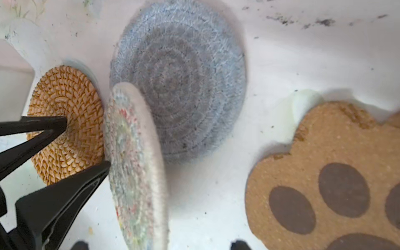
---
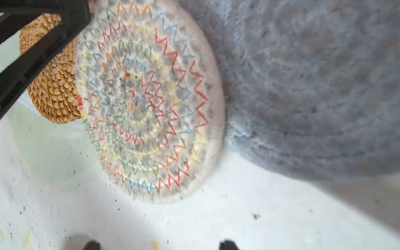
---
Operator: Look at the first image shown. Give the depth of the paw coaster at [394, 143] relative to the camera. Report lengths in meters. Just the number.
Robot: 0.139
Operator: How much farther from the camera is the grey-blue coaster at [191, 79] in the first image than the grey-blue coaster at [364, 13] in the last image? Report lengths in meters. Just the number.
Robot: 0.084
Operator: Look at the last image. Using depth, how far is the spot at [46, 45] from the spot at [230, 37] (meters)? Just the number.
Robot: 0.089
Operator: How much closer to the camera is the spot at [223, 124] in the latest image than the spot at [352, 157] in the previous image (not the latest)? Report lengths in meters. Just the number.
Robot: 0.025
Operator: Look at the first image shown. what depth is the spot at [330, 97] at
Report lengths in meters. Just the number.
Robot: 0.153
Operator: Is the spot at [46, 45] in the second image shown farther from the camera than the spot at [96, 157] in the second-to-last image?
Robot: No.
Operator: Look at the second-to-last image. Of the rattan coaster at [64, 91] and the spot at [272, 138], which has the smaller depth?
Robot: spot at [272, 138]
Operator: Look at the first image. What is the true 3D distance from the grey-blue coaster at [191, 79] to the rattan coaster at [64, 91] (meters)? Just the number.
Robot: 0.123
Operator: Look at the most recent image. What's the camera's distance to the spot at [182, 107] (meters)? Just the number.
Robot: 0.130
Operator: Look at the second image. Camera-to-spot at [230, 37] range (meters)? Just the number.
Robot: 0.121
